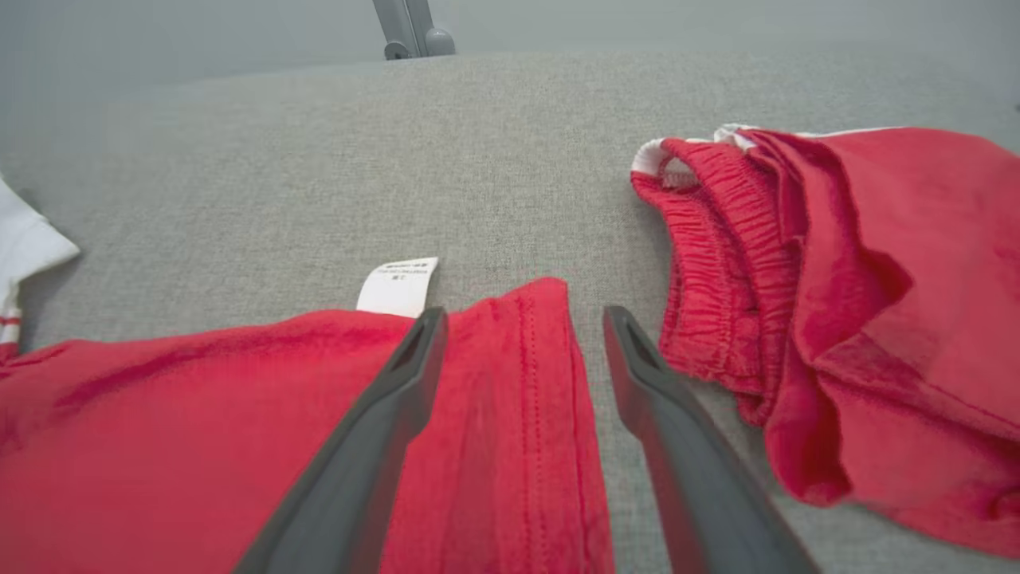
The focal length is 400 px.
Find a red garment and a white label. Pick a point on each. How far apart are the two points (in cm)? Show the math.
Red garment: pixel (845, 304), depth ≈ 10.6 cm
White label: pixel (394, 289), depth ≈ 16.1 cm
Difference in the image plane ≈ 13.9 cm
Depth difference = 16.1 - 10.6 = 5.5 cm
Total distance = sqrt(difference in the image plane^2 + depth difference^2) = sqrt(13.9^2 + 5.5^2) = 14.9 cm
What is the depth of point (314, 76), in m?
0.285
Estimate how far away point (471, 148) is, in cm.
21.8
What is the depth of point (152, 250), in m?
0.195
